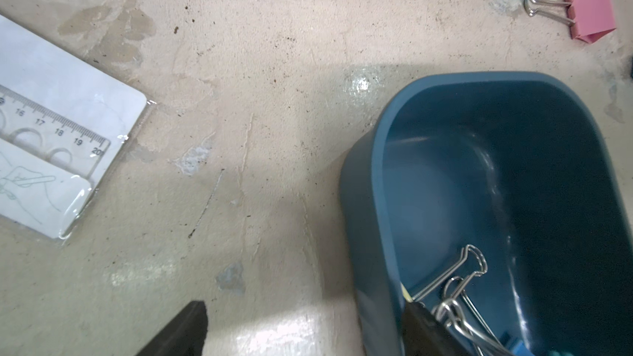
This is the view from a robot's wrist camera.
- in my own camera frame should I move up or down so I'm pointing straight at the ruler at (65, 144)
- up
- Left/right offset of the ruler at (65, 144) with respect to the end effector (inches)? Roughly is fine. Don't use digits.
- five inches left
- How far away along the pointing direction is the ruler at (65, 144) from the gripper fingertips (inches)? Roughly is fine. Don't use digits.
- two inches
